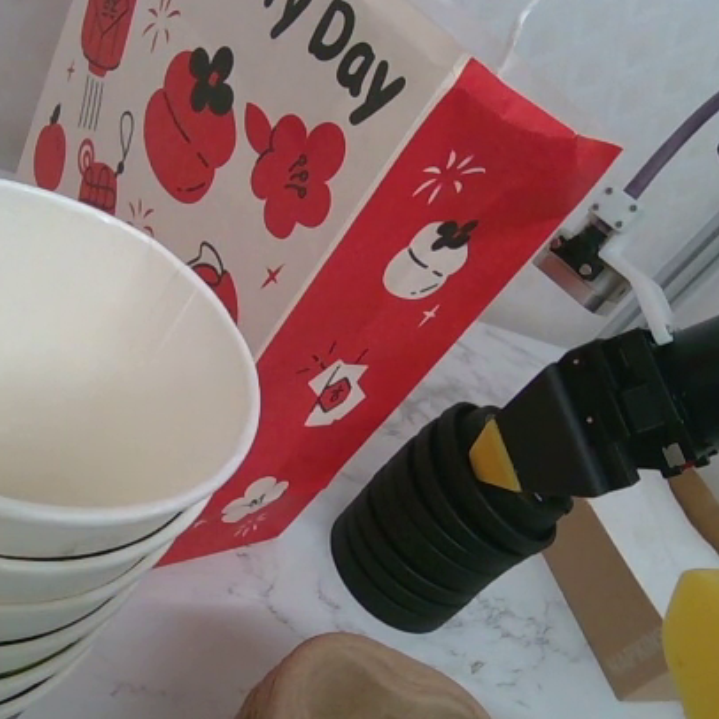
Sideways bump of the top cup at <15, 372> with the gripper: leading edge is left or right, camera view? -> left
Say someone nudges the top cup at <15, 372> straight away from the middle of the picture. Would it slide right or left? -> left
